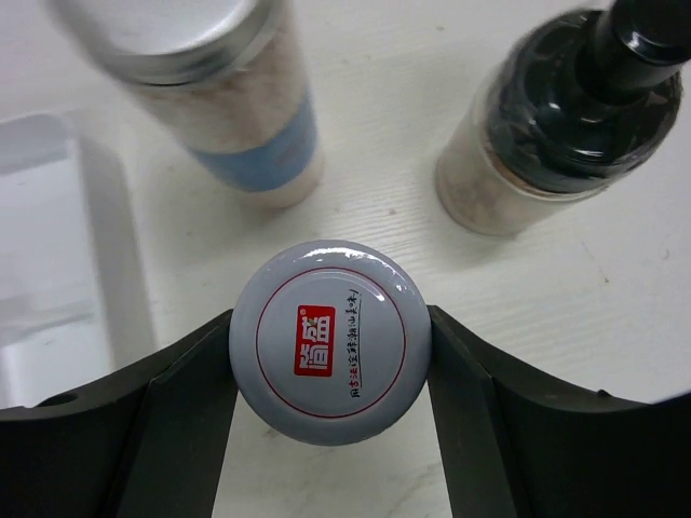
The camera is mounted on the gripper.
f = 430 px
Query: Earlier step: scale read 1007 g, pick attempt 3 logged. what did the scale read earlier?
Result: 1007 g
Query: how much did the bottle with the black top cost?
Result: Can't tell from the photo.
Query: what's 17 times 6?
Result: 17 times 6 is 102.
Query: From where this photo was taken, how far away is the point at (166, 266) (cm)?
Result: 24.2 centimetres.
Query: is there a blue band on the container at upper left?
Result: Yes, there is.
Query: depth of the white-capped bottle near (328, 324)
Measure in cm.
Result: 12.3 centimetres.
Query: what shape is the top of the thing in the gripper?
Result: It's round, like a flat disc.
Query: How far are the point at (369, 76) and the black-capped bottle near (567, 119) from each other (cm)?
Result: 15.0 centimetres.
